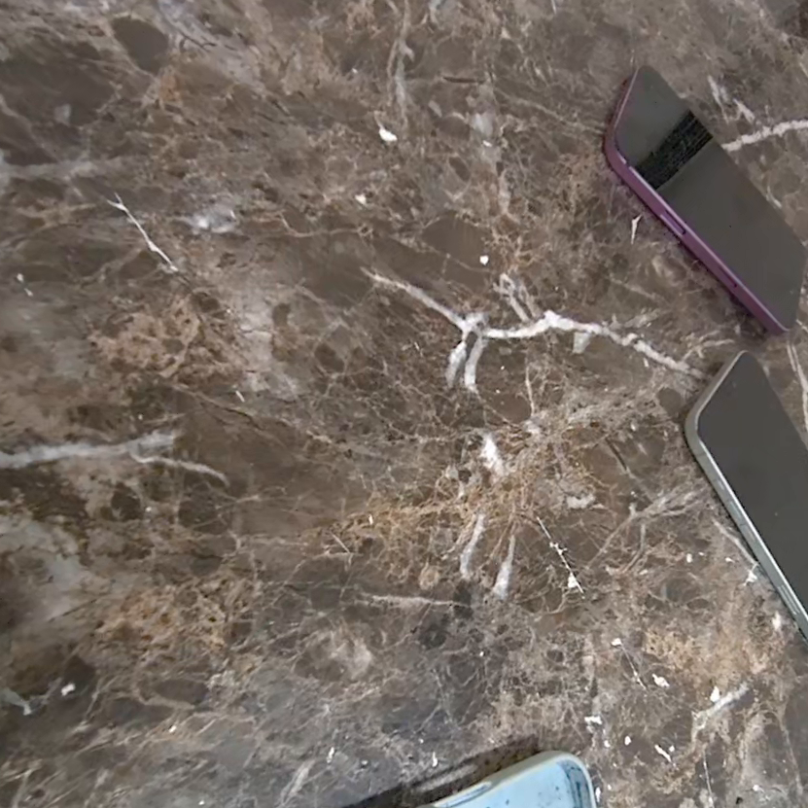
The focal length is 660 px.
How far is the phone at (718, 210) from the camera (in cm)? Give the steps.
Physical size: about 14.6 cm
Edge pixels: (618, 102), (799, 297)
Size in pixels = sqrt((799 - 618)^2 + (297 - 102)^2) = 266 px
Depth = focal length * physical size / size in pixels = 660 * 14.6 / 266 = 36.2 cm
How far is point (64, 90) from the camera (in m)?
0.190
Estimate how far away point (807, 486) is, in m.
0.360
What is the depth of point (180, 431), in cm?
19.1
